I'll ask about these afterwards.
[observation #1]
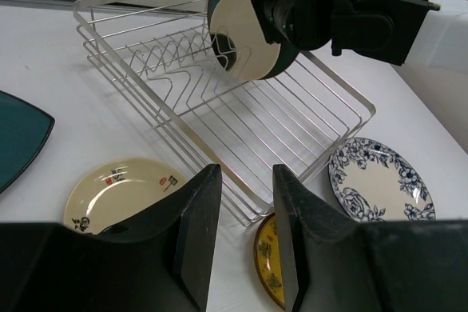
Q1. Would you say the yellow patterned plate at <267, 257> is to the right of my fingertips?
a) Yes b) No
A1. a

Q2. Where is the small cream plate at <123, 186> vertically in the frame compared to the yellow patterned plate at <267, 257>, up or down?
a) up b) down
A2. a

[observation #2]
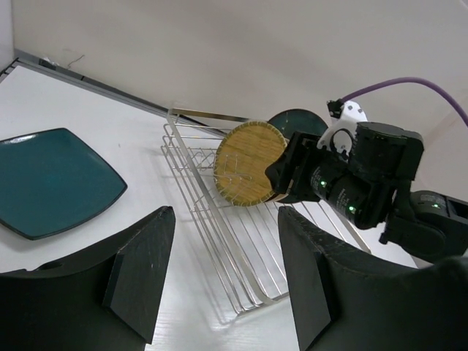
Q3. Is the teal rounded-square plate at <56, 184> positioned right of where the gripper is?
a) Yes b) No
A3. b

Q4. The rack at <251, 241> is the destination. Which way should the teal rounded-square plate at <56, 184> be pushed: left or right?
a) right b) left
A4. a

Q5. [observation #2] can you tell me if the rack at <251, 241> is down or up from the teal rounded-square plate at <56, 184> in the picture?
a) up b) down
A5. b

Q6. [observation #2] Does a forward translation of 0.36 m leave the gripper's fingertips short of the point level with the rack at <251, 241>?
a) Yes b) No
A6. b

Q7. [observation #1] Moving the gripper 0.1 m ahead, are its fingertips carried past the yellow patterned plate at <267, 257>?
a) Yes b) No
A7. a

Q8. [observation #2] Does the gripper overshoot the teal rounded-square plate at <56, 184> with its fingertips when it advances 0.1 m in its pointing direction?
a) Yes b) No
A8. b

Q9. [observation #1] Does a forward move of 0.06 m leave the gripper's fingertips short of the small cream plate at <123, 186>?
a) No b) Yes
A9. b

